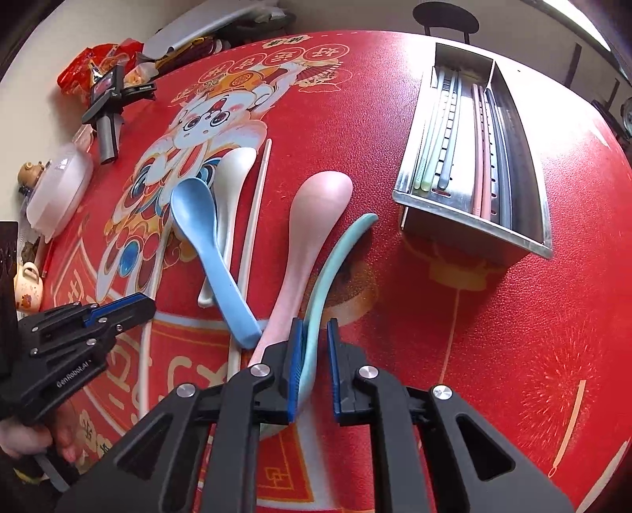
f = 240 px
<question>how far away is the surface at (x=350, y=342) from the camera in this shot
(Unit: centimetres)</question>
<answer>Close to 13.2 cm.</answer>
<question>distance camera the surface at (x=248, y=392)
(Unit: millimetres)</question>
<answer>Looks like 66 mm.</answer>
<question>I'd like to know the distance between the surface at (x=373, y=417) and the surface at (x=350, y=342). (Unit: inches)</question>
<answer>Estimated: 2.7 in.</answer>
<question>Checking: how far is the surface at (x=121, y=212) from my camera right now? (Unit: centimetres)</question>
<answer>23.0 cm from the camera.</answer>
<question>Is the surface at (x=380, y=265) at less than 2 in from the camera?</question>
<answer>nope</answer>
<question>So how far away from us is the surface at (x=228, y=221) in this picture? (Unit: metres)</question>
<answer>Around 0.171 m.</answer>
